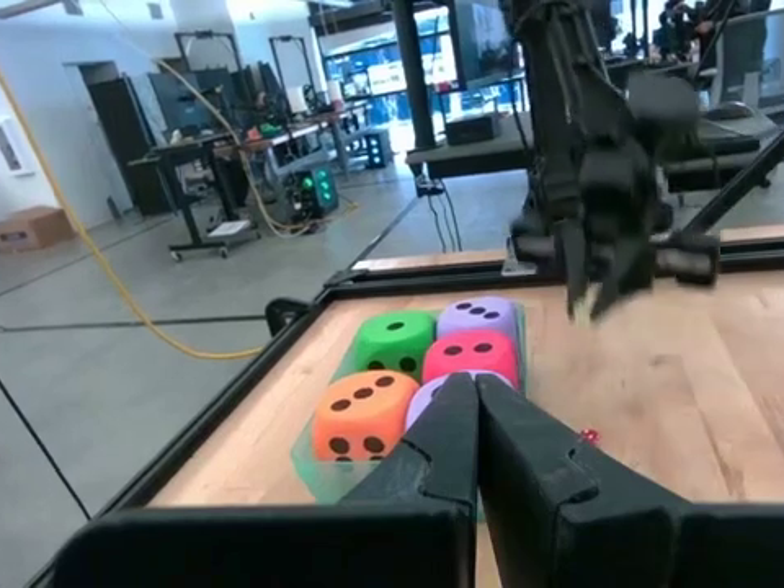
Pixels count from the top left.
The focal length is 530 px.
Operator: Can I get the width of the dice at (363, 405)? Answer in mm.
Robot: 72 millimeters
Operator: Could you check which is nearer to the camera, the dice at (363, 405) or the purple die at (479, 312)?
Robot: The dice
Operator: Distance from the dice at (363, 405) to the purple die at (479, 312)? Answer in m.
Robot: 0.183 meters
